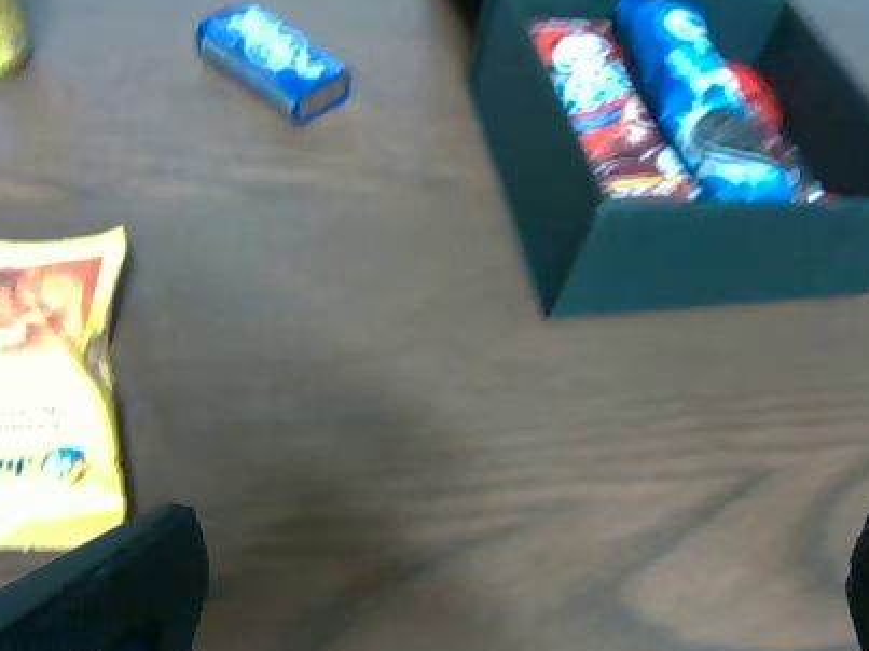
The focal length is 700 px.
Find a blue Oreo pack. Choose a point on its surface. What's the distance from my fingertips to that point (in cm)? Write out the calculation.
Where the fingertips would meet: pixel (516, 544), depth ≈ 9.5 cm
Blue Oreo pack: pixel (251, 46), depth ≈ 37.0 cm
Forward = object depth - fingertip depth = 37.0 - 9.5 = 27.5 cm
Right of the fingertips ≈ -14.3 cm
Down from the fingertips ≈ -16.7 cm
Straight-line distance = sqrt(forward^2 + right^2 + down^2) = sqrt(27.5^2 + (-14.3)^2 + (-16.7)^2) = 35.2 cm
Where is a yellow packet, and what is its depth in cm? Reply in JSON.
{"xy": [11, 481], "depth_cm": 21.5}
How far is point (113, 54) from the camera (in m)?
0.372
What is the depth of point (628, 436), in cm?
30.7
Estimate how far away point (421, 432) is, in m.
0.282
